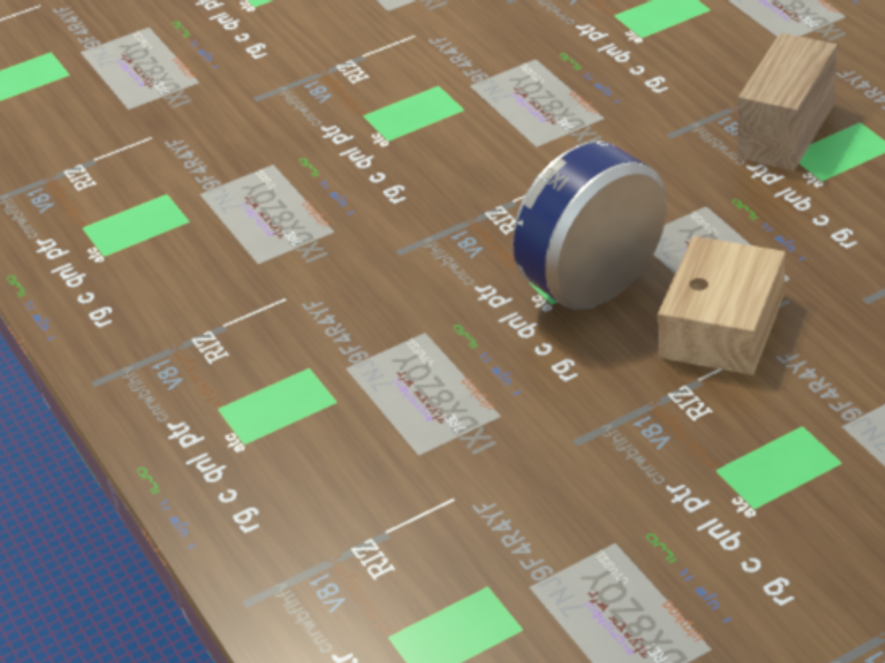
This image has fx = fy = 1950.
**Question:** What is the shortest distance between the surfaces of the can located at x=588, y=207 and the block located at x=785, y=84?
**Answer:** Approximately 9cm

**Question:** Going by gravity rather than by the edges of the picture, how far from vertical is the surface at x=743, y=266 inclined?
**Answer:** Approximately 90°

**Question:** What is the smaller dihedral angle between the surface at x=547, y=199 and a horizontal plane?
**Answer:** Approximately 40°

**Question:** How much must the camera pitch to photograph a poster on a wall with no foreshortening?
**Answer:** Approximately 41°

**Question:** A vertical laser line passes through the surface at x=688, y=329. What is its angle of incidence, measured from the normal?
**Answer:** Approximately 90°

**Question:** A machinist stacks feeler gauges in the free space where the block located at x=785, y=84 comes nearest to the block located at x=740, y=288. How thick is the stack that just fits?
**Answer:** Approximately 11cm

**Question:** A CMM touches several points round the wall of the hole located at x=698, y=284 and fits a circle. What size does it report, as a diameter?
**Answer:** Approximately 1cm

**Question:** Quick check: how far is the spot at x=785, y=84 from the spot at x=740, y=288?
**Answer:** Approximately 17cm

